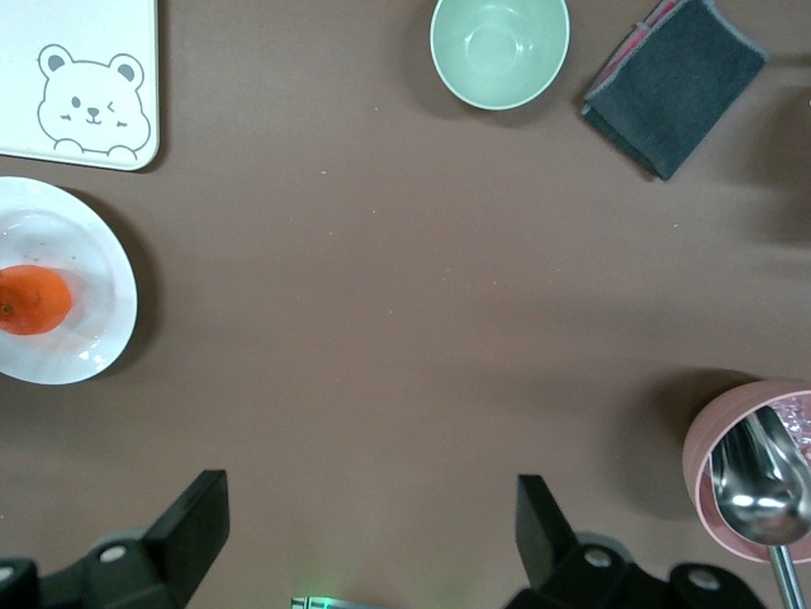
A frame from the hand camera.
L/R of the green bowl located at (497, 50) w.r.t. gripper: right
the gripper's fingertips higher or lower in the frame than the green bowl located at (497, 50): lower
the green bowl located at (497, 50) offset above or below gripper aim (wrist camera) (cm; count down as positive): -26.7
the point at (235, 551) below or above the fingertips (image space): below
